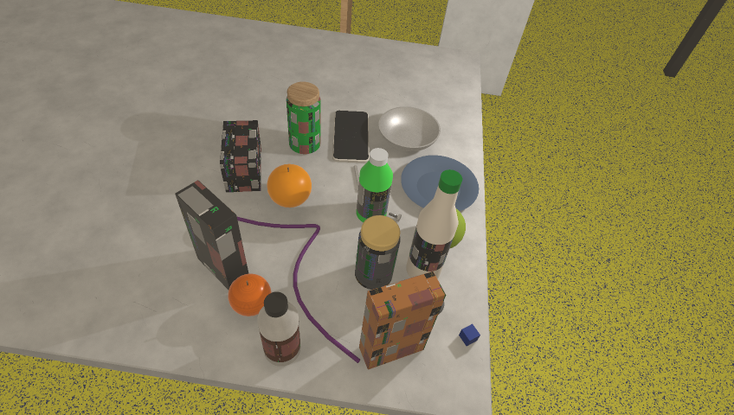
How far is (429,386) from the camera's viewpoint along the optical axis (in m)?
0.700

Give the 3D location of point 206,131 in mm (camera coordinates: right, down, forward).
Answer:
(-337, -159, 1007)

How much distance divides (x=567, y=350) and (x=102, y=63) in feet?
5.195

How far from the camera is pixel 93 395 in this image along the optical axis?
138.0 centimetres

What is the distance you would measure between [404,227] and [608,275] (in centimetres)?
124.7

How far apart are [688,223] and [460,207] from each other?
1581mm

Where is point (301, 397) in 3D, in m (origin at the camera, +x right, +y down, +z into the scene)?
(-0.094, 0.273, 0.689)

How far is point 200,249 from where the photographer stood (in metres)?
0.756

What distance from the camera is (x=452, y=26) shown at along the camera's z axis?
7.200 feet

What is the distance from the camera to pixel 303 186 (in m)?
0.851

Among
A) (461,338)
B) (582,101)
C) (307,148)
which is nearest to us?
(461,338)

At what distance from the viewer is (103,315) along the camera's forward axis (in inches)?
28.81

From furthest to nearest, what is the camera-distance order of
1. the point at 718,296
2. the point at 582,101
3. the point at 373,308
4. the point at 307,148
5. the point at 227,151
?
the point at 582,101
the point at 718,296
the point at 307,148
the point at 227,151
the point at 373,308

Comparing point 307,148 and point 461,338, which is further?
point 307,148

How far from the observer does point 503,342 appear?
5.189ft

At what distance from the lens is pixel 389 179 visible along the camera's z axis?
2.647ft

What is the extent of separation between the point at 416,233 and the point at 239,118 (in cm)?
52.2

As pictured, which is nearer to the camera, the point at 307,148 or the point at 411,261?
the point at 411,261

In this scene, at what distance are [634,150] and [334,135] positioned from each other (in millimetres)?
1819

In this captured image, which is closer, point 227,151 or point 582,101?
point 227,151

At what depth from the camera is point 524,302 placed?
66.38 inches

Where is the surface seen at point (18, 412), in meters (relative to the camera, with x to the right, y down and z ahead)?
(-0.970, 0.573, 1.336)

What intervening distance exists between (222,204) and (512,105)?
203.7cm
